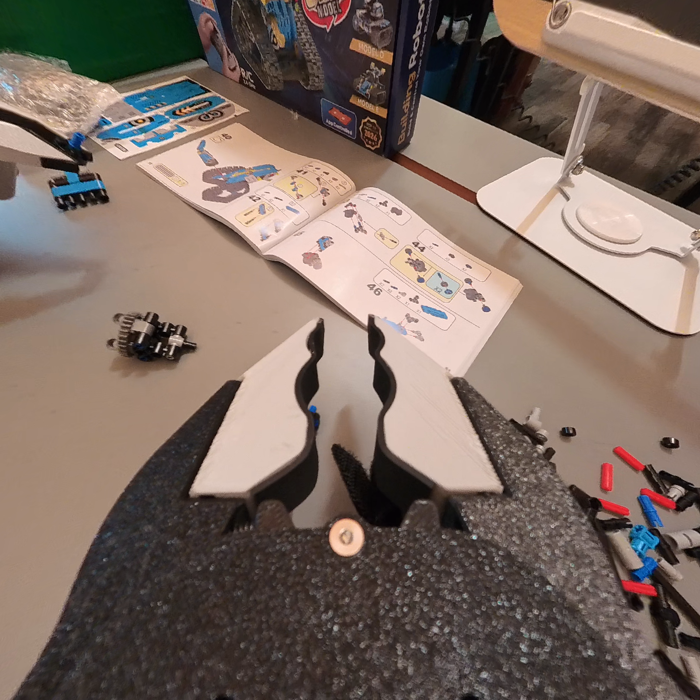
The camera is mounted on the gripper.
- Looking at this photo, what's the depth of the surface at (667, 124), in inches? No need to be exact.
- I'd say 82 inches.
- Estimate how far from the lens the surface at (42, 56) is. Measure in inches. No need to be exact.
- 13 inches or so.
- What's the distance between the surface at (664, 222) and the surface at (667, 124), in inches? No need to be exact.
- I'd say 118 inches.
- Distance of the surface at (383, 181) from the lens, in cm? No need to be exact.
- About 32 centimetres.
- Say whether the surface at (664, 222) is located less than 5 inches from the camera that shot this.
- No
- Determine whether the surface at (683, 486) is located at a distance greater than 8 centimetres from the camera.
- Yes
